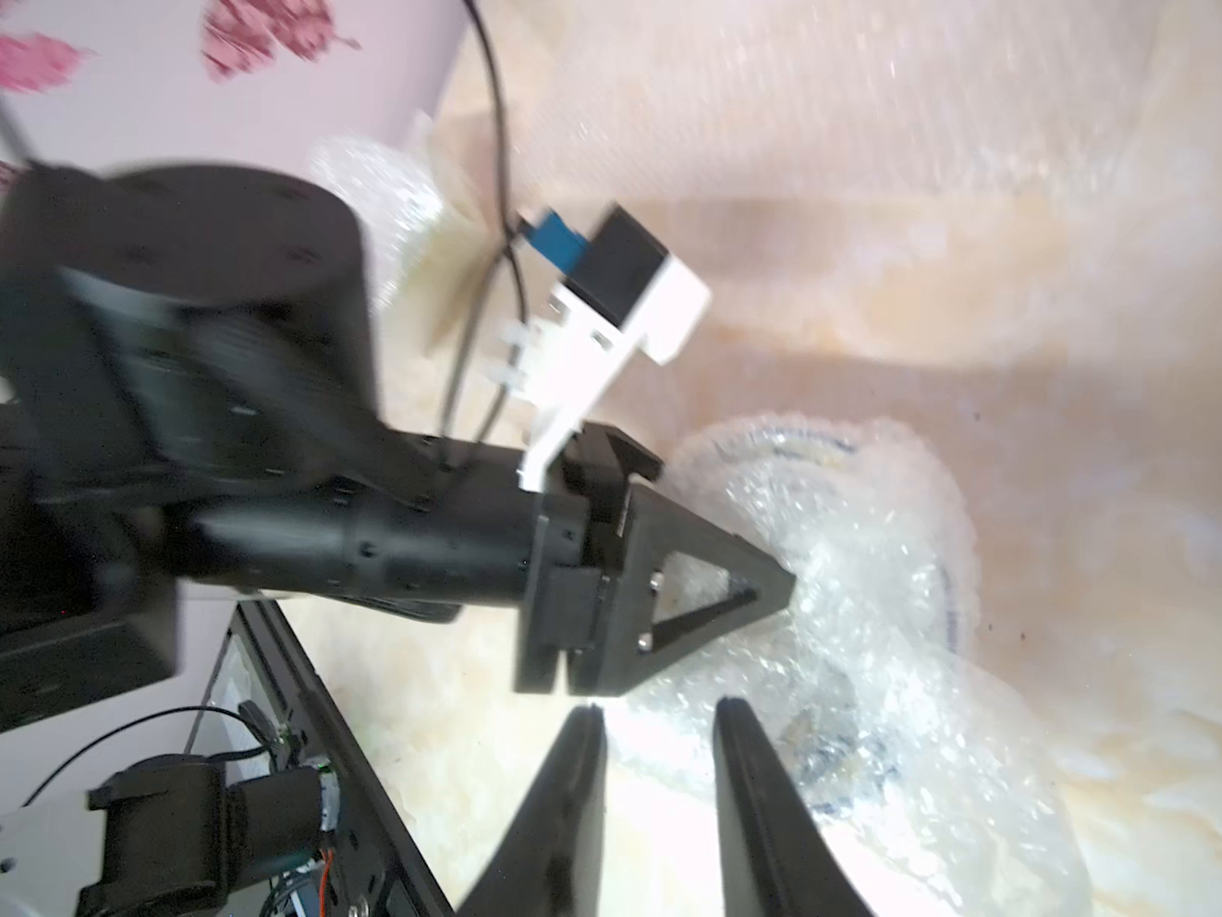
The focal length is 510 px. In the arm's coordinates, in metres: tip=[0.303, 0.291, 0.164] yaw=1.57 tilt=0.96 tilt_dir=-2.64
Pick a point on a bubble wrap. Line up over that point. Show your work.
Bubble wrap: at (704, 97)
Going straight down, the gripper lands at: (842, 694)
Gap right in the image: about -0.061 m
Gap up in the image: about 0.335 m
Image right, in the arm's axes = (cos(yaw), sin(yaw)) = (cos(1.57), sin(1.57)) = (0.001, 1.000)
Image up, in the arm's axes = (-sin(yaw), cos(yaw)) = (-1.000, 0.001)
Move = gap right * image right + gap up * image up = -0.061 * (0.001, 1.000) + 0.335 * (-1.000, 0.001) = (-0.335, -0.061) m
New position = tip + move = (0.303, 0.291) + (-0.335, -0.061) = (-0.032, 0.230) m
Distance to move = sqrt((-0.335)^2 + (-0.061)^2) = 0.341 m
Lined up before the move (within 0.02 m)? 0.341 >= 0.02, so no
